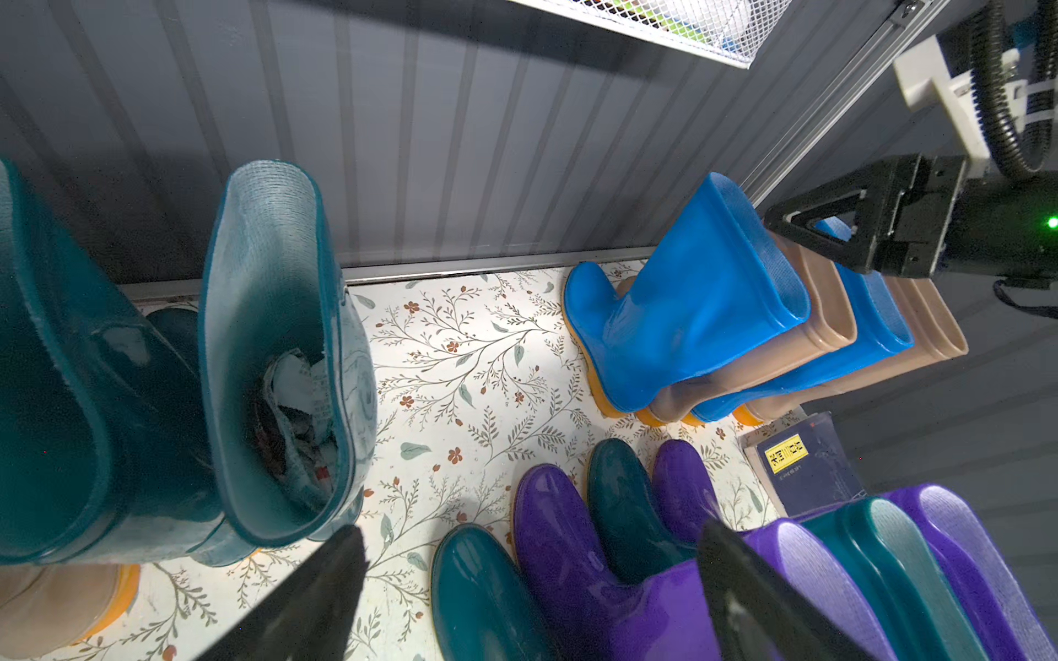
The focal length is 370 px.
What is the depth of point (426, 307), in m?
0.499
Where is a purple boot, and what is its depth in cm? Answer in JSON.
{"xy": [608, 621], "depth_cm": 28.5}
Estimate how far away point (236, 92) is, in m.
0.316
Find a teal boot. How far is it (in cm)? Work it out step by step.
Pixel: (486, 613)
Edges: (433, 619), (525, 586)
Size in the image = sqrt((525 - 433)**2 + (619 - 586)**2) = 98 px
Physical size ~ 8.1 cm
Depth = focal length * physical size / size in the image = 370 * 8.1 / 98 = 30.6 cm
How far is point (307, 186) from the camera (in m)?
0.190
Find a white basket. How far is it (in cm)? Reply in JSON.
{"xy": [722, 31], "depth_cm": 30.2}
